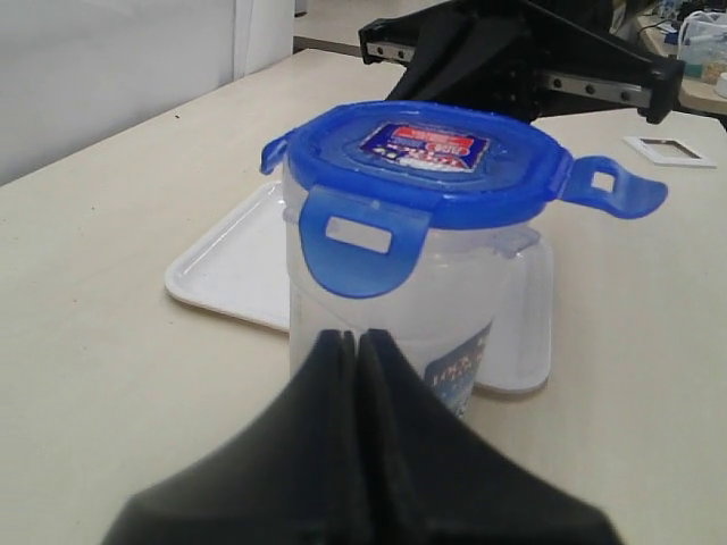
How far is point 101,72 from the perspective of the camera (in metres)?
0.589

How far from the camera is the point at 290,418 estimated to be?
0.268 feet

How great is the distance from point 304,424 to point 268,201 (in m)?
0.431

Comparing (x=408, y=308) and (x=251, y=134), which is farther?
(x=251, y=134)

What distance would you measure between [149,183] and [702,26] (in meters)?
1.109

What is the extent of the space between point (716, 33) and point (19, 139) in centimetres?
119.2

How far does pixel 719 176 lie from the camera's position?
0.635 m

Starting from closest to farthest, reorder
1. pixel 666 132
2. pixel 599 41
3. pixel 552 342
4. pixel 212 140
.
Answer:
pixel 599 41, pixel 552 342, pixel 212 140, pixel 666 132

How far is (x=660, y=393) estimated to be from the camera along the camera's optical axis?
0.332 m

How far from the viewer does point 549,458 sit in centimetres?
28.7

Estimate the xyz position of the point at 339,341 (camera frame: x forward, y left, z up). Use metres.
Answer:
(0.117, 0.005, -0.020)

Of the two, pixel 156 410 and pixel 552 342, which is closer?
pixel 156 410

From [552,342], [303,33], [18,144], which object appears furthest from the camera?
[303,33]

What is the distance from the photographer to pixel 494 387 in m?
0.319

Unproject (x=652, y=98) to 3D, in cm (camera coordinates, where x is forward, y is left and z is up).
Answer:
(23.7, -12.3, 6.3)

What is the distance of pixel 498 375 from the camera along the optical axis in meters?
0.330

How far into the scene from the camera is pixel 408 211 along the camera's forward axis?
0.475 ft

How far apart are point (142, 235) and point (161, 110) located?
31.0 centimetres

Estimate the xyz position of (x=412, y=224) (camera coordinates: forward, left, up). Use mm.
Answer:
(143, -13, 6)

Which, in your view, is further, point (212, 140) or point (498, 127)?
point (212, 140)

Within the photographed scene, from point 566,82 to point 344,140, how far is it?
132 mm

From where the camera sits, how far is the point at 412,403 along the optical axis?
8.6 centimetres

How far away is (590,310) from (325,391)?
0.350m
